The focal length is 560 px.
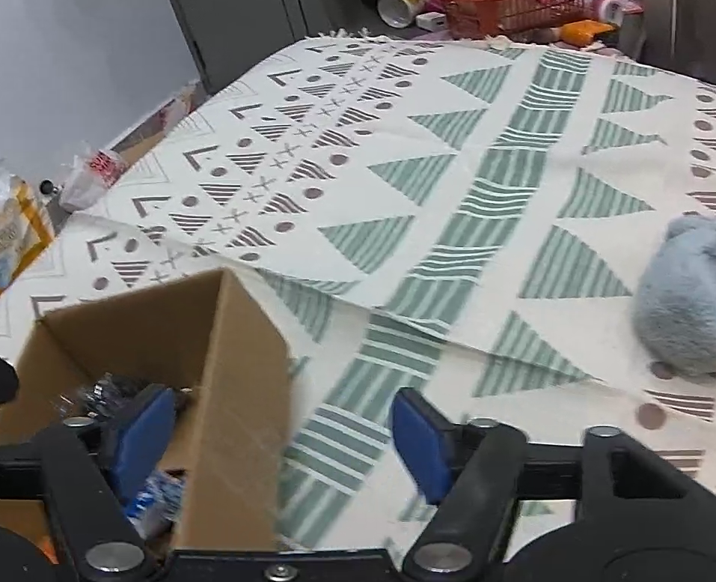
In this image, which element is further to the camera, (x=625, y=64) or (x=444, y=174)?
(x=625, y=64)

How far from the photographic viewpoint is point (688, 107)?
442 mm

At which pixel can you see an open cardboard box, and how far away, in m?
(242, 359), 0.280 m

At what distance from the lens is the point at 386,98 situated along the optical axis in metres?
0.565

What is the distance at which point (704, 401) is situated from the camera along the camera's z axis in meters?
0.277

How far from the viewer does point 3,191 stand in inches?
42.52

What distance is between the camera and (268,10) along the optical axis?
1.345 meters

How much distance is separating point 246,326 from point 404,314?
0.110 metres

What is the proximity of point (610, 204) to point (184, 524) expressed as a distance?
35.5 cm

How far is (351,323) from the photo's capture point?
1.212 ft

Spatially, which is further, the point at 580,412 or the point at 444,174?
the point at 444,174

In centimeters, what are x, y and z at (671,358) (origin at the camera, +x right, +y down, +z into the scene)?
(18.4, 4.1, 28.8)

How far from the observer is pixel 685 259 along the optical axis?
274 millimetres

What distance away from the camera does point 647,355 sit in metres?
0.305

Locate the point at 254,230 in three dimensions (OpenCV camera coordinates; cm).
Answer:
(-9.0, -5.3, 48.0)

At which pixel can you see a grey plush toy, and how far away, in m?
[702, 296], 0.259 m

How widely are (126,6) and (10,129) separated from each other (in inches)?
19.83

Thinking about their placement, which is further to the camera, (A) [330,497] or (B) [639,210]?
(B) [639,210]

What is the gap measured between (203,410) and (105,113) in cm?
146.4
